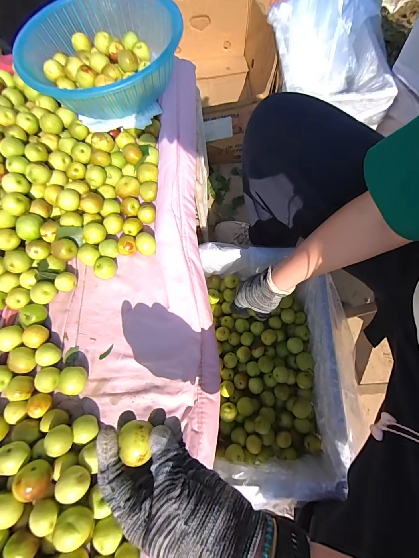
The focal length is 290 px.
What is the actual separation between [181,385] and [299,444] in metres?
0.32

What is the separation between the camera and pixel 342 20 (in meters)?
0.84

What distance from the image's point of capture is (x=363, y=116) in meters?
0.79

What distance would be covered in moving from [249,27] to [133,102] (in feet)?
2.70

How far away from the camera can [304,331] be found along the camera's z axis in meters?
0.62

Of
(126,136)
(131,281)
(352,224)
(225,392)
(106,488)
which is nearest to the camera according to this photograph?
(106,488)

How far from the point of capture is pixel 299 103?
39.2cm

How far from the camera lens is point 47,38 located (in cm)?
53.1

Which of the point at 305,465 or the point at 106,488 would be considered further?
the point at 305,465

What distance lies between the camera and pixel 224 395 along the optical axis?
60.9cm

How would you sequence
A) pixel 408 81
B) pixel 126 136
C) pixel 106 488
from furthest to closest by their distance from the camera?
pixel 408 81 > pixel 126 136 > pixel 106 488

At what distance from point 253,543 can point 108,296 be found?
0.35 meters

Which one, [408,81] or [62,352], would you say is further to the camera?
[408,81]

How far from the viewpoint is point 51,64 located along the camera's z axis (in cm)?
50.5

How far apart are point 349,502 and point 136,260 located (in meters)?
0.41

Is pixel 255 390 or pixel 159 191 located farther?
pixel 255 390

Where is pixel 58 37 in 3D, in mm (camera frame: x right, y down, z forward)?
(-285, -458, 541)

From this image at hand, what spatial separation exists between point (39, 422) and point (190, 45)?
132.1 centimetres

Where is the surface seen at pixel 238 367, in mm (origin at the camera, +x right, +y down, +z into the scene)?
(65, 190, 648)

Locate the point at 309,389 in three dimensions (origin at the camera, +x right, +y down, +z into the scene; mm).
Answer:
(198, 216, 586)

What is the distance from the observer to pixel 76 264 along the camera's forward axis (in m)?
0.48

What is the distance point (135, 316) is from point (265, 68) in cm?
104.7

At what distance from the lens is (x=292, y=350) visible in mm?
608
